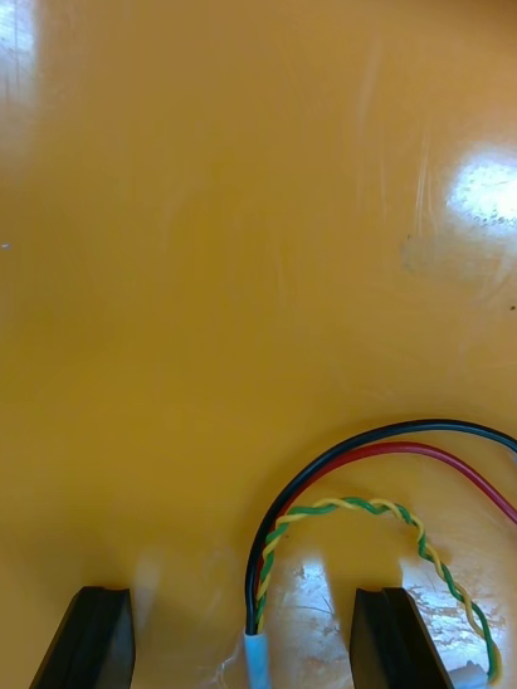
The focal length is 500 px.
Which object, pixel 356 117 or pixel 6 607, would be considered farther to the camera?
pixel 6 607

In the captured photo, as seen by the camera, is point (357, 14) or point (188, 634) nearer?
point (357, 14)

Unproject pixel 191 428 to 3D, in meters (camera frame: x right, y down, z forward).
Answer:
(-0.012, 0.015, 0.090)

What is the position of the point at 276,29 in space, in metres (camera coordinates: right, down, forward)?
(0.003, -0.046, 0.074)

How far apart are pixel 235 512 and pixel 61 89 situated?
78mm

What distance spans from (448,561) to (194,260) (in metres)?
0.08

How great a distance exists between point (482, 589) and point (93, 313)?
9.4 centimetres

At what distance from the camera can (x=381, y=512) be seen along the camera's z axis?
95 millimetres

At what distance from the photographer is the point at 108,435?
0.293 feet

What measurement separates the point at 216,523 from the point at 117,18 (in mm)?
86

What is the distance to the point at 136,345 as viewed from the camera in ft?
0.28

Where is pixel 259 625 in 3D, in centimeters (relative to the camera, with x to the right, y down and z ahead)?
(0.0, 5.8, 9.9)

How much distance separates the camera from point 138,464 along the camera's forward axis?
91 mm

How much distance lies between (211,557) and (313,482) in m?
0.03

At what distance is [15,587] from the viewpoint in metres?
0.10

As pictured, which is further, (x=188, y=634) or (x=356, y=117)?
(x=188, y=634)

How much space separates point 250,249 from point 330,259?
0.01 m

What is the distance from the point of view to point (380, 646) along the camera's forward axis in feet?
0.28

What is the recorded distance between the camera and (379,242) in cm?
8.2

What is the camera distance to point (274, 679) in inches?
4.17

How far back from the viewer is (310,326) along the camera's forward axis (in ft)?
0.28
